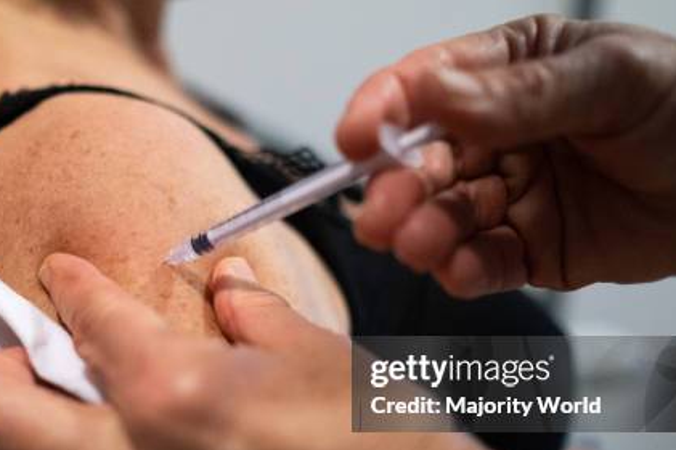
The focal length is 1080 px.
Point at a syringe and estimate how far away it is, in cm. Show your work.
Position in the image: (310, 192)
Edges: (166, 262), (439, 127)
Size in the image = √((439 - 166)² + (262 - 127)²) = 305 px
Real size ≈ 9.4 cm
Depth = focal length × real size / size in the image = 1080 × 9.4 / 305 = 33.3 cm
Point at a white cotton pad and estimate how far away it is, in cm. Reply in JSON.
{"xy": [10, 327], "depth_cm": 33.7}
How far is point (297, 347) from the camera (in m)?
0.312
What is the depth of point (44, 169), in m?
0.385
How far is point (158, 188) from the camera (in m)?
0.376
